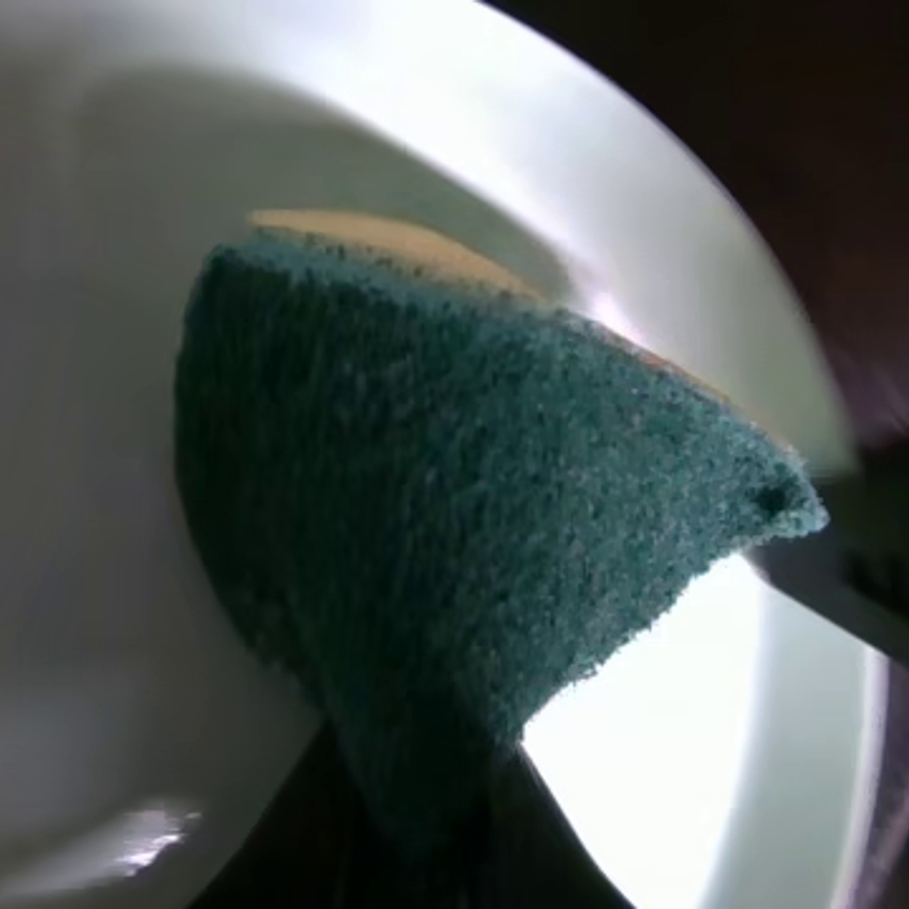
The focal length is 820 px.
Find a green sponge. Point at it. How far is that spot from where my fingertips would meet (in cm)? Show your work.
Where the fingertips would meet: at (404, 746), depth: about 9.5 cm
Green sponge: at (458, 528), depth: about 7.3 cm
Forward = object depth - fingertip depth = 7.3 - 9.5 = -2.2 cm
Right of the fingertips: about 0.5 cm
Down from the fingertips: about -2.7 cm
Total distance = sqrt(forward^2 + right^2 + down^2) = sqrt((-2.2)^2 + 0.5^2 + (-2.7)^2) = 3.5 cm
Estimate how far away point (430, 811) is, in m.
0.07
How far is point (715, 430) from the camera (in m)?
0.08
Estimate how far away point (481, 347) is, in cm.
7.4
